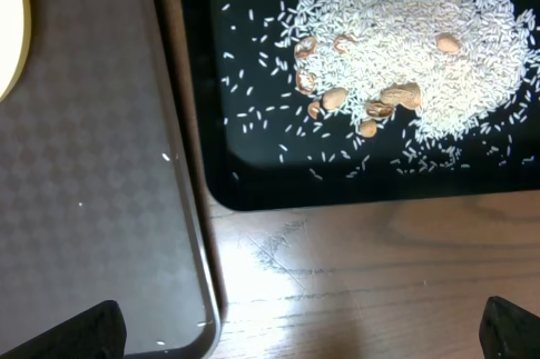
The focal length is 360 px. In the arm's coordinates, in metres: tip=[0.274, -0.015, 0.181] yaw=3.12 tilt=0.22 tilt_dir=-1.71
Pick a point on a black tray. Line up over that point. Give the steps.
Black tray: at (255, 182)
Going straight down, the gripper lands at: (290, 197)
Gap right in the image ≈ -0.026 m
Gap up in the image ≈ 0.007 m
Image right, in the arm's axes = (cos(yaw), sin(yaw)) = (cos(3.12), sin(3.12)) = (-1.000, 0.022)
Image up, in the arm's axes = (-sin(yaw), cos(yaw)) = (-0.022, -1.000)
Move = gap right × image right + gap up × image up = -0.026 × (-1.000, 0.022) + 0.007 × (-0.022, -1.000) = (0.026, -0.008) m
Goal = tip + move = (0.274, -0.015) + (0.026, -0.008) = (0.300, -0.023) m
Length of the move = √(0.026² + (-0.008)²) = 0.027 m
Lined up to begin with (within 0.02 m)? 0.027 ≥ 0.02, so no
